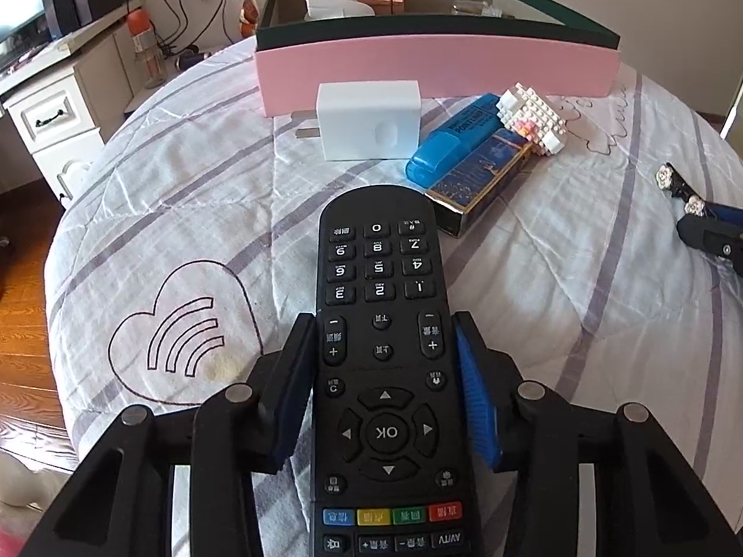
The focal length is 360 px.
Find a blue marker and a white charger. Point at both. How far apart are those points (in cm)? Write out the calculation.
Blue marker: pixel (450, 142), depth ≈ 17.2 cm
White charger: pixel (369, 128), depth ≈ 16.9 cm
Difference across the image ≈ 4.0 cm
Depth difference = 17.2 − 16.9 = 0.3 cm
Straight-line distance = √(difference across the image² + depth difference²) = √(4.0² + 0.3²) = 4.0 cm
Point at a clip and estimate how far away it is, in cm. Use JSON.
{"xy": [670, 180], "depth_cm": 16.5}
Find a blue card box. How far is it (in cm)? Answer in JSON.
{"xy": [475, 187], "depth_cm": 15.0}
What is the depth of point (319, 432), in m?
0.087
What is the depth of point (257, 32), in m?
0.180
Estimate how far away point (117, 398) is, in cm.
9.3
